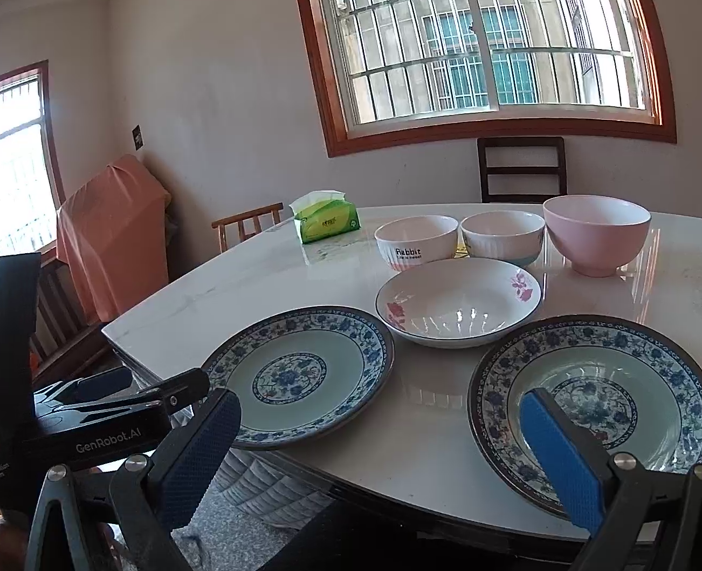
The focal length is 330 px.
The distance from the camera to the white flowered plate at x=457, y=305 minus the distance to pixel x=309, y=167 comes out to -48.3 inches.
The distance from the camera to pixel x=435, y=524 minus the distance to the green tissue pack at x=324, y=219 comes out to -21.2 inches.
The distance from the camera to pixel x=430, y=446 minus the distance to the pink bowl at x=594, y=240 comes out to -3.6 inches.
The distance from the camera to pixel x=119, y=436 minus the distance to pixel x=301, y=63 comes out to -48.3 inches.
